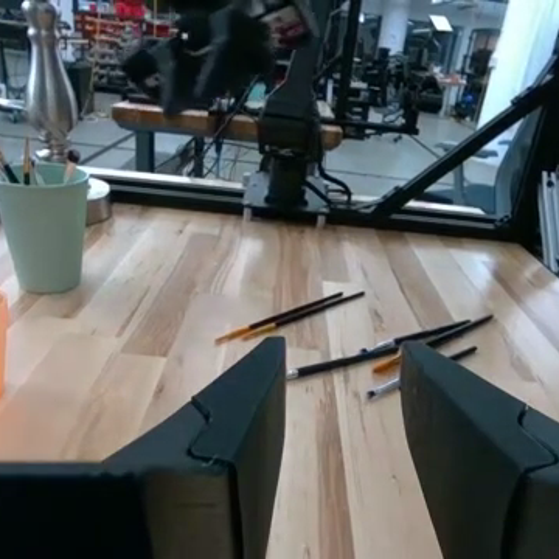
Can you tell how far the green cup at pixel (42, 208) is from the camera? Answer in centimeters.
Approx. 43.4 centimetres

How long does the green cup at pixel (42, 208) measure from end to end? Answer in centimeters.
Approx. 12.4 centimetres

